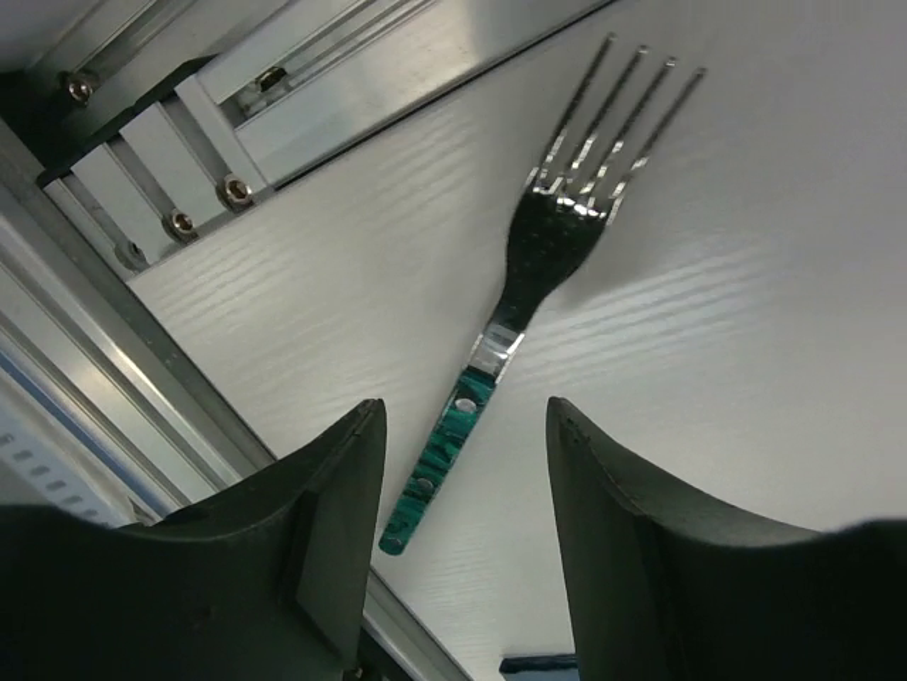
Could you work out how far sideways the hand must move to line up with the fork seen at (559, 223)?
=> Right 0.025 meters
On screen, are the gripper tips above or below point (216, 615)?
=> Above
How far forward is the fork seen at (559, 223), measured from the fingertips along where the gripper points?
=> About 0.037 meters
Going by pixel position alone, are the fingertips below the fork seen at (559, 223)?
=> Yes
